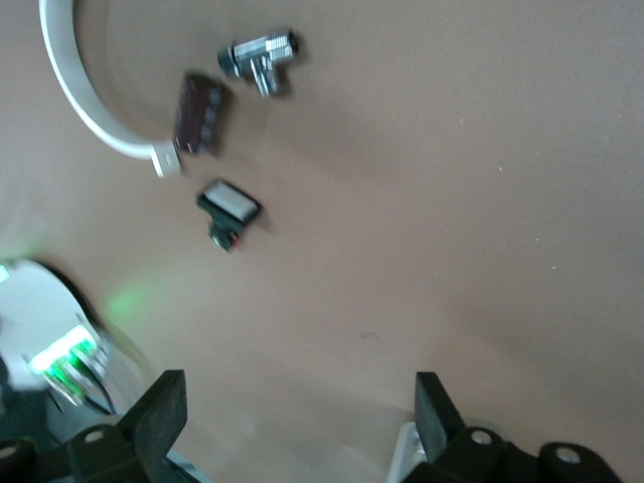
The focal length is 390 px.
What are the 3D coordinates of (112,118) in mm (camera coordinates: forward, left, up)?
(375, 207, 124)

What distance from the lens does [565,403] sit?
1.097ft

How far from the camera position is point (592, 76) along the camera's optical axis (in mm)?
225

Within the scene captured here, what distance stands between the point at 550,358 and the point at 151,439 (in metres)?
0.314

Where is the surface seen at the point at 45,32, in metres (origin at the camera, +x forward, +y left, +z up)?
(0.331, 0.239, 0.182)

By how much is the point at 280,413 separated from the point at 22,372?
333mm

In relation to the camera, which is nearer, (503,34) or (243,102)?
(503,34)

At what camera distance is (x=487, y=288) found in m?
0.312

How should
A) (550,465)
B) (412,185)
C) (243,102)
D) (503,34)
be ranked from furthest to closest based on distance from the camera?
(243,102), (412,185), (503,34), (550,465)

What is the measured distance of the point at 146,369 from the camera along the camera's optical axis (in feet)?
1.919

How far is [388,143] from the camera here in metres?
0.288

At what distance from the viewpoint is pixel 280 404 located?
0.494 m

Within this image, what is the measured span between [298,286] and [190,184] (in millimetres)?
145

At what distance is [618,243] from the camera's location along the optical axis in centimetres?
26.0

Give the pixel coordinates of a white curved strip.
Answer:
[81, 96]

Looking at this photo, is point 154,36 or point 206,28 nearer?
point 206,28

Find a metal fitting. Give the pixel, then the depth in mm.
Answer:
(259, 57), 274 mm

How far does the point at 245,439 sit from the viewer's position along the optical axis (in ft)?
1.869

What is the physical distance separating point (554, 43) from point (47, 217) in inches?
22.35
